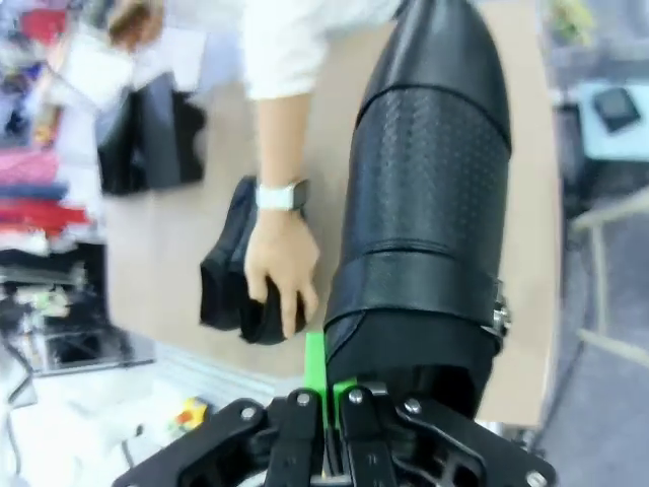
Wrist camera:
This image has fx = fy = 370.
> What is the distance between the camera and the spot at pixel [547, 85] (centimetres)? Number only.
37.9
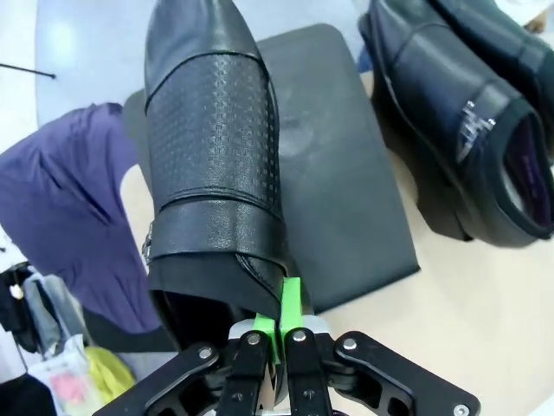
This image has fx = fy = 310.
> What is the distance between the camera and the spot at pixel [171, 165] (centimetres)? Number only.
12.8
